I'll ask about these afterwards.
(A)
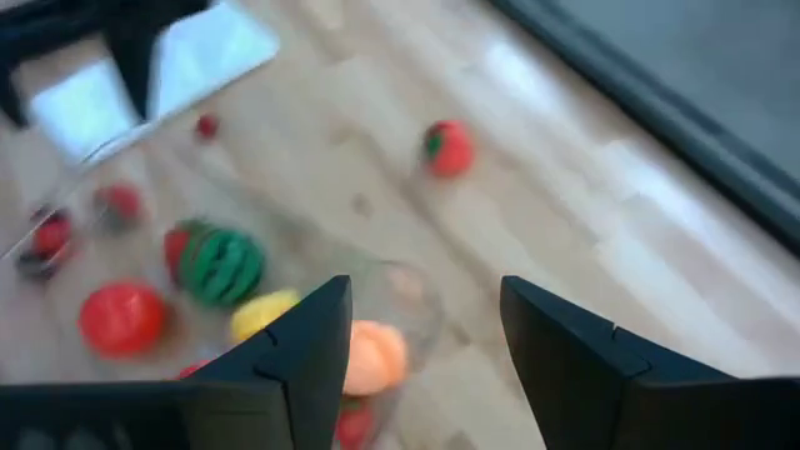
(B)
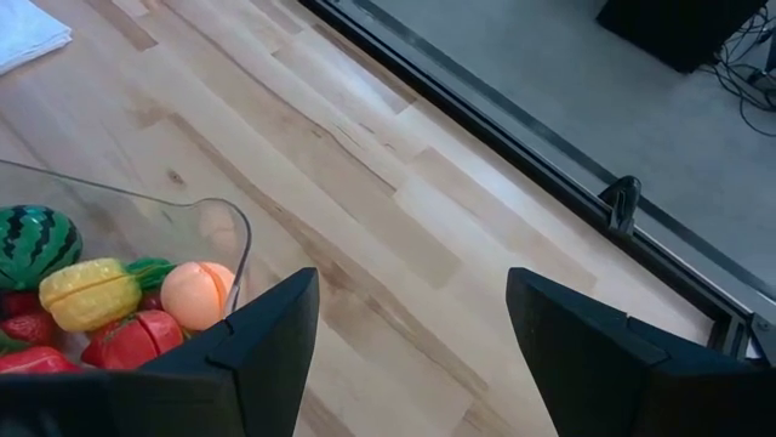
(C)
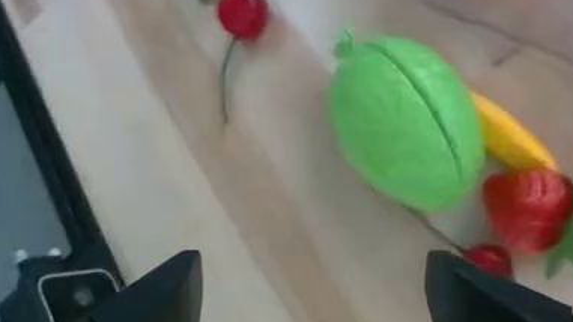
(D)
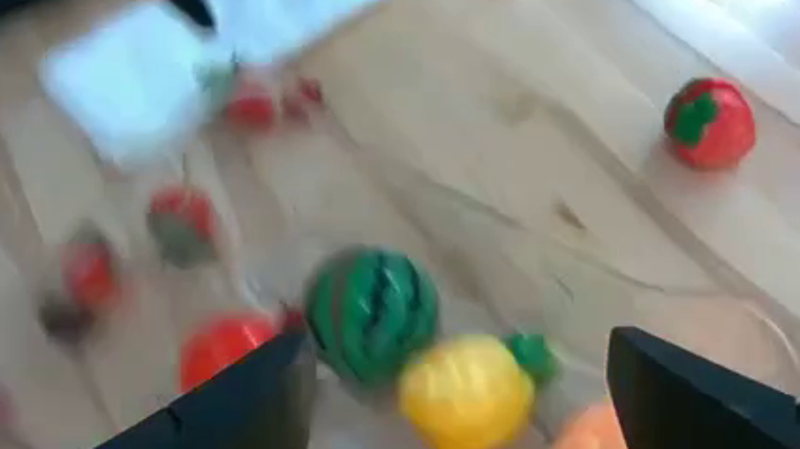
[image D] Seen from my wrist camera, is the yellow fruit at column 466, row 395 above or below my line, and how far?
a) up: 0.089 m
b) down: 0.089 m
b
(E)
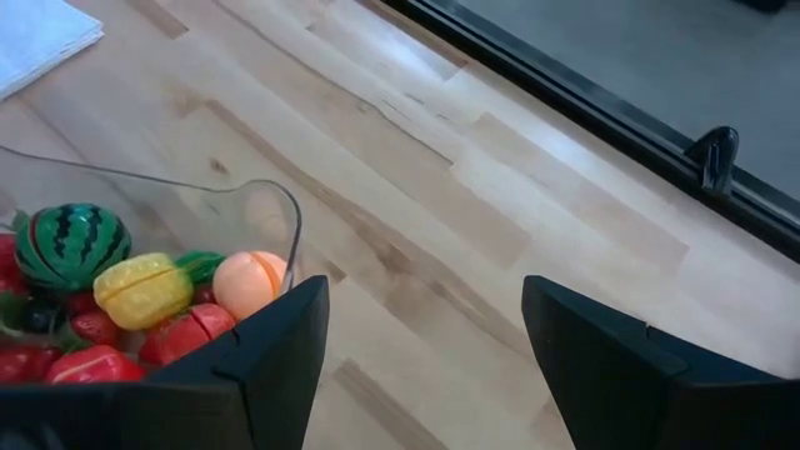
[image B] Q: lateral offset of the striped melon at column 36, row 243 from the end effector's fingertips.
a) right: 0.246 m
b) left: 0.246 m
b
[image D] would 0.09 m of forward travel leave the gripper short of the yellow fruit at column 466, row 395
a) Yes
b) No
a
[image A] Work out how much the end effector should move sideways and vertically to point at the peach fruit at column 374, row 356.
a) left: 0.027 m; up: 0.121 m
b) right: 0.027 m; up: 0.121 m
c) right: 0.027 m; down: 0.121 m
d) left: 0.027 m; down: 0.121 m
d
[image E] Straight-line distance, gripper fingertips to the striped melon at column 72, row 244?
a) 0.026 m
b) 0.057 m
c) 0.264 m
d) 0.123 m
c
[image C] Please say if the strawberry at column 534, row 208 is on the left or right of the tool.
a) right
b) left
a
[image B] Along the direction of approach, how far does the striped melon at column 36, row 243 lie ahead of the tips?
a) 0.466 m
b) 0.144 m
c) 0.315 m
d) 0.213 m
b
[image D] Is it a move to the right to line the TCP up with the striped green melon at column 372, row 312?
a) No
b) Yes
a
